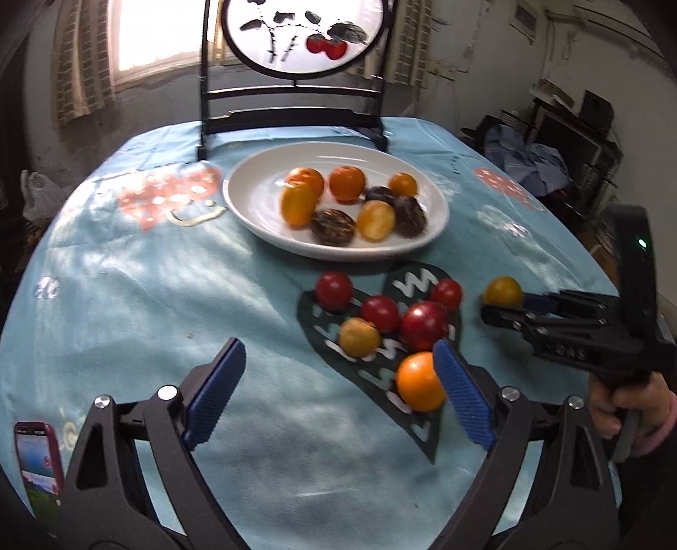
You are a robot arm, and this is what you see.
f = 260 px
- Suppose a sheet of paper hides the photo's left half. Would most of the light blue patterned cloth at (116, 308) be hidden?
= yes
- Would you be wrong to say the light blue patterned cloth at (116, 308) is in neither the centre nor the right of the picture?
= no
